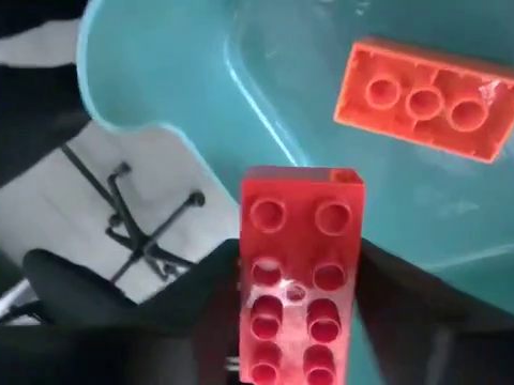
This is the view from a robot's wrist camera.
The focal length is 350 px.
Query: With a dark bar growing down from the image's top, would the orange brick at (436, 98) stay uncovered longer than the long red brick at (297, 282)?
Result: no
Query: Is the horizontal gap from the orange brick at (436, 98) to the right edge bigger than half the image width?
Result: no
